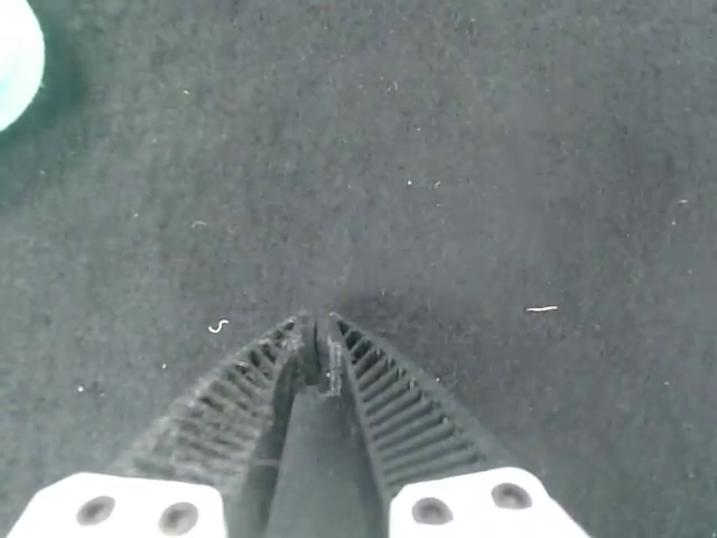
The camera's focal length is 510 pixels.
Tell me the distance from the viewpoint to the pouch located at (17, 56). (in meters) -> From where the picture was taken, the pouch located at (17, 56) is about 0.134 metres away.
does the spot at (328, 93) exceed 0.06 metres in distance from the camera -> Yes
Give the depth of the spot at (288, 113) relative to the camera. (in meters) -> From the viewpoint of this photo, the spot at (288, 113) is 0.148 metres away.
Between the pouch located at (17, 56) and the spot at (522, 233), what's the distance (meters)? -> The spot at (522, 233) lies at a distance from the pouch located at (17, 56) of about 0.148 metres.
